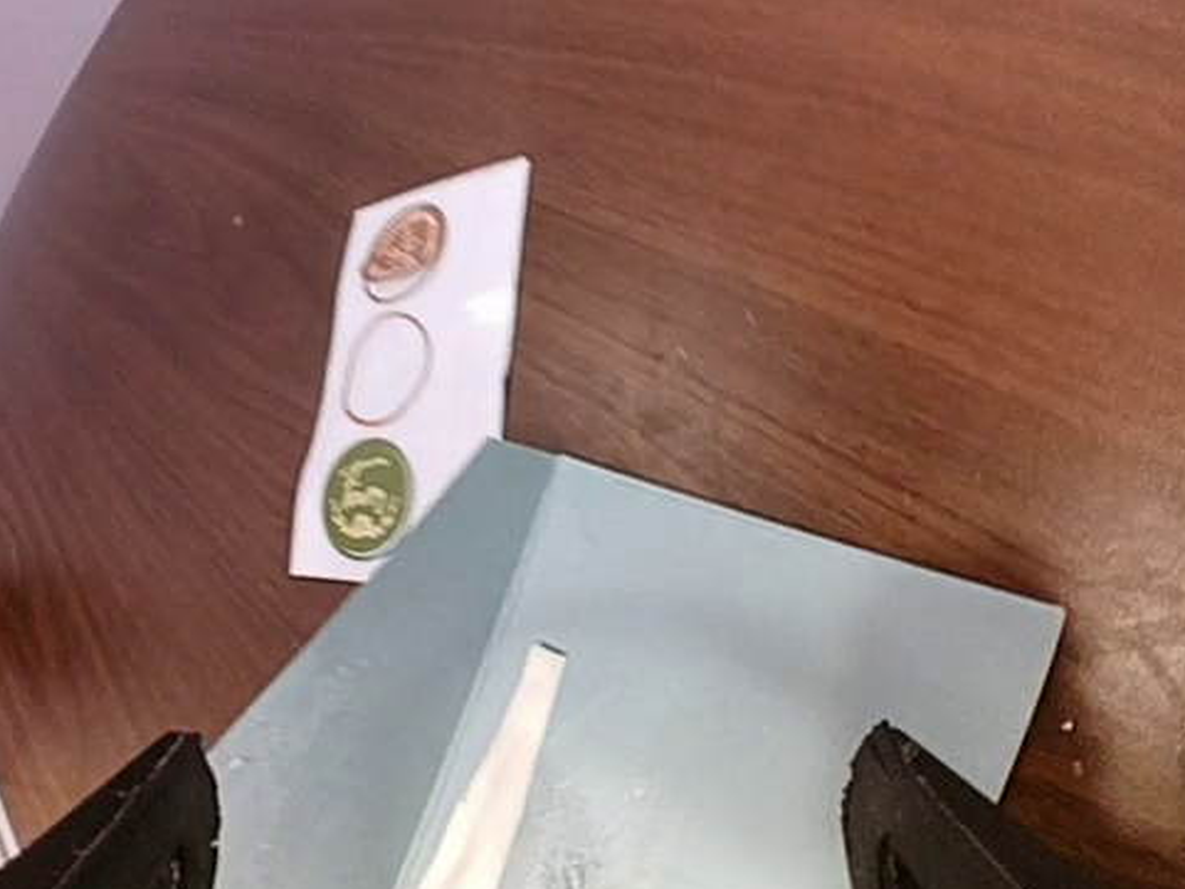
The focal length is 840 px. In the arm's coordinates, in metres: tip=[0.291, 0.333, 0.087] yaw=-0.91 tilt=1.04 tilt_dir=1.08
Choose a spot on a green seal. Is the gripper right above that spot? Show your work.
Green seal: pixel (371, 475)
Going straight down, the gripper lands at: (732, 772)
Gap right in the picture ≈ -0.091 m
Gap up in the picture ≈ 0.078 m
Picture right, in the arm's axes = (cos(yaw), sin(yaw)) = (cos(-0.91), sin(-0.91)) = (0.614, -0.790)
Picture up, in the arm's axes = (-sin(yaw), cos(yaw)) = (0.790, 0.614)
Move = gap right × picture right + gap up × picture up = -0.091 × (0.614, -0.790) + 0.078 × (0.790, 0.614) = (0.006, 0.120) m
Target = tip + move = (0.291, 0.333) + (0.006, 0.120) = (0.297, 0.453) m
Distance to move = √(0.006² + 0.120²) = 0.120 m
Lined up (within 0.02 m)? 0.120 ≥ 0.02, so no
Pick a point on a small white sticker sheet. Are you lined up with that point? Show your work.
Small white sticker sheet: pixel (433, 265)
Going straight down, the gripper lands at: (732, 772)
Gap right in the picture ≈ -0.070 m
Gap up in the picture ≈ 0.134 m
Picture right, in the arm's axes = (cos(yaw), sin(yaw)) = (cos(-0.91), sin(-0.91)) = (0.614, -0.790)
Picture up, in the arm's axes = (-sin(yaw), cos(yaw)) = (0.790, 0.614)
Move = gap right × picture right + gap up × picture up = -0.070 × (0.614, -0.790) + 0.134 × (0.790, 0.614) = (0.063, 0.138) m
Target = tip + move = (0.291, 0.333) + (0.063, 0.138) = (0.354, 0.471) m
Distance to move = √(0.063² + 0.138²) = 0.152 m
Lined up (within 0.02 m)? 0.152 ≥ 0.02, so no
